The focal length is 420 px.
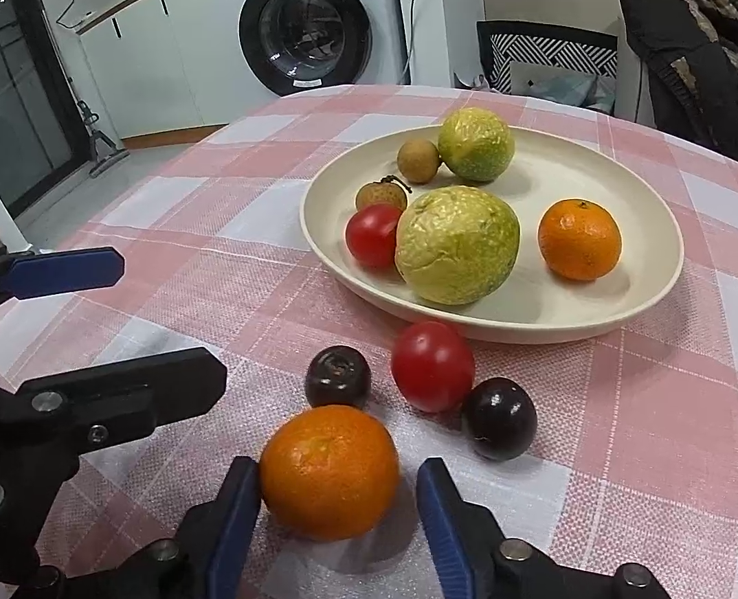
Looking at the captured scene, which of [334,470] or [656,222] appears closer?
[334,470]

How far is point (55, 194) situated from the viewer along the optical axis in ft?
5.077

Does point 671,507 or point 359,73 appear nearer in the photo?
point 671,507

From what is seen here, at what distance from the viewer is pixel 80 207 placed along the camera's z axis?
4.694ft

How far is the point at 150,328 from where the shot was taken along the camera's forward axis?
0.168m

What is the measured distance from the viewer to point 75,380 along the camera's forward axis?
0.068 meters

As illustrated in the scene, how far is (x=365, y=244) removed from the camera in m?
0.156

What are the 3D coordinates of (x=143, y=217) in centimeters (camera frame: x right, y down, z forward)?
(-15.2, -6.1, 25.6)

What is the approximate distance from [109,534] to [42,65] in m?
2.201

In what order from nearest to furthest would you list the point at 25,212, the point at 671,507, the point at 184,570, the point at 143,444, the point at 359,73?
the point at 184,570 < the point at 671,507 < the point at 143,444 < the point at 359,73 < the point at 25,212

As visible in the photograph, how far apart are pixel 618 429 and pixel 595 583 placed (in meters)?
0.059

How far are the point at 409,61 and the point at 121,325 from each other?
1.087 m

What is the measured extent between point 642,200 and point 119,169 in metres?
2.028

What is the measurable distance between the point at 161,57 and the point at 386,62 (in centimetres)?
95.7

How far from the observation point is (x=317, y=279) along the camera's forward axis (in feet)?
0.571

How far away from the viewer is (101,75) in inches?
58.88

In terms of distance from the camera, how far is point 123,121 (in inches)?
66.25

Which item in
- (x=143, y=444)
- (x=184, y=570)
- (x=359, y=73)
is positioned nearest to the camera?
(x=184, y=570)

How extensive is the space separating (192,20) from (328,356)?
156.5 centimetres

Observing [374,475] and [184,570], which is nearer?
[184,570]

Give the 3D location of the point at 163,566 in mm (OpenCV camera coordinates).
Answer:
(-36, 46, 57)

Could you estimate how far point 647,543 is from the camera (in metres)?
0.080

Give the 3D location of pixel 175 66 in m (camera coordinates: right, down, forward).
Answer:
(-0.716, -0.943, 1.337)
